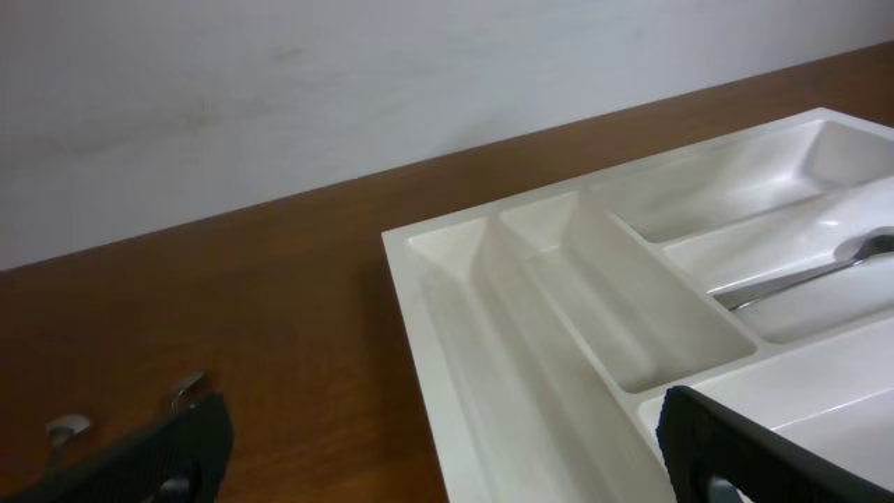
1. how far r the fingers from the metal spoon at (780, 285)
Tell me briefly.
32.3 cm from the fingertips.
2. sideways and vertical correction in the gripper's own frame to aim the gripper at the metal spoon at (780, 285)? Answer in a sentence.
The gripper should go 23.4 cm to the right and 8.8 cm down.
